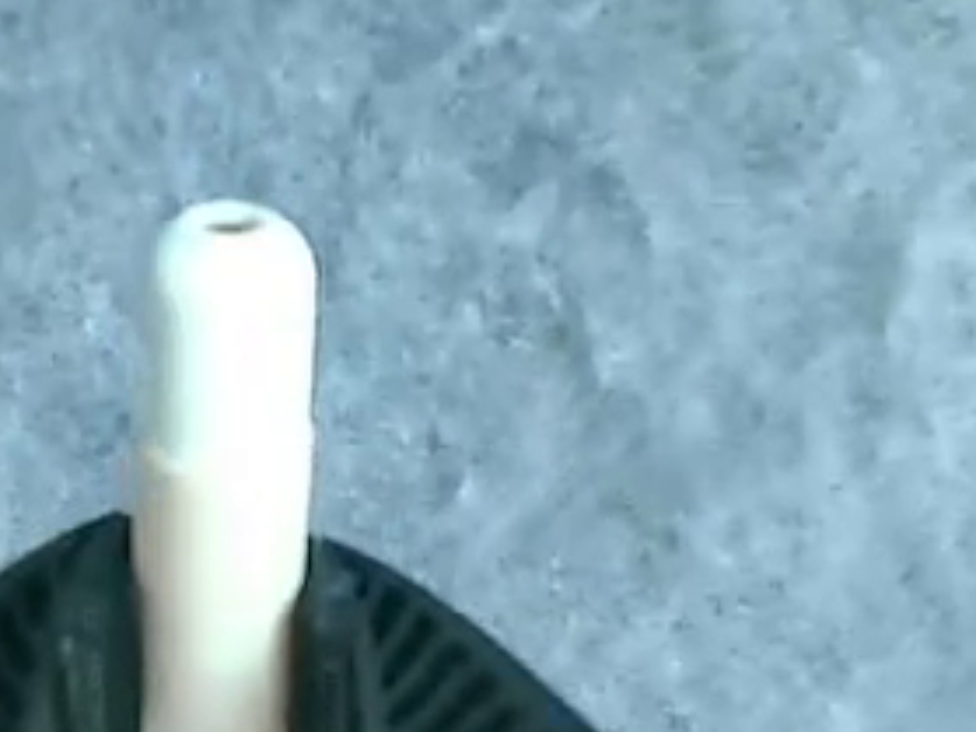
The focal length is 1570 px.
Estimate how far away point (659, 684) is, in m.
0.20
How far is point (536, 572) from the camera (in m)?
0.19
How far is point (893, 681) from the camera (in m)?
0.20
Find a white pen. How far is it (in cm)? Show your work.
Position in the image: (218, 453)
Opposite edges: (143, 655), (290, 664)
Size in pixels = sqrt((290 - 143)**2 + (664 - 655)**2) = 147 px
Actual size ~ 1.1 cm
Depth = focal length * actual size / size in pixels = 1570 * 1.1 / 147 = 11.7 cm
